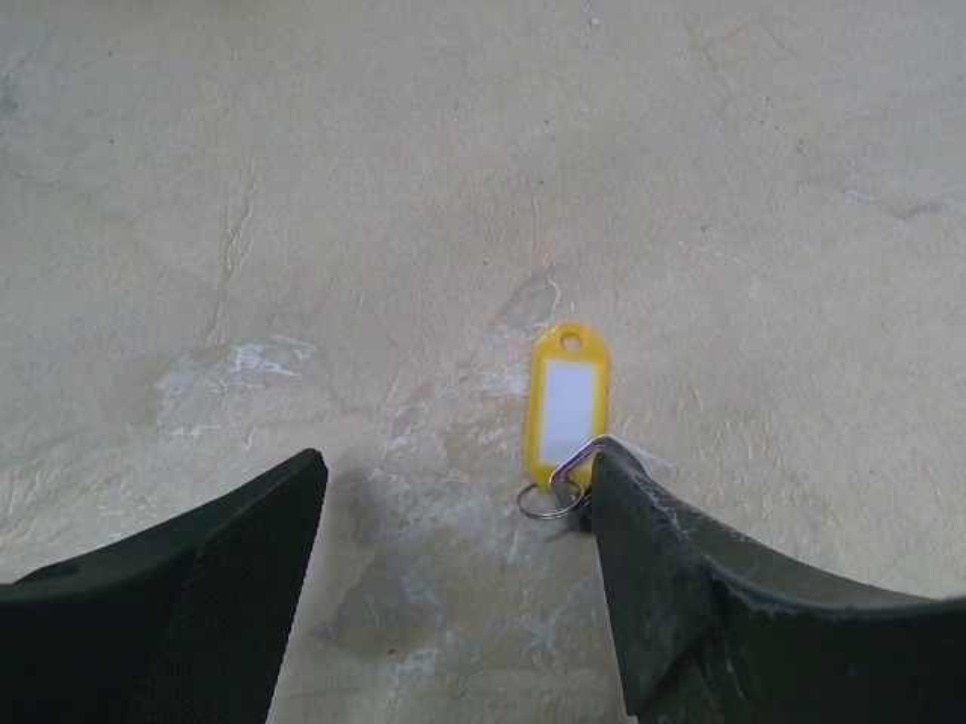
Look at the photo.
Only counting the approach direction, the yellow tag @ (571, 361) is forward of the fingertip plane by 34 mm.
Relative to the jaws, the side-to-side position of the yellow tag @ (571, 361) is 32 mm to the right.
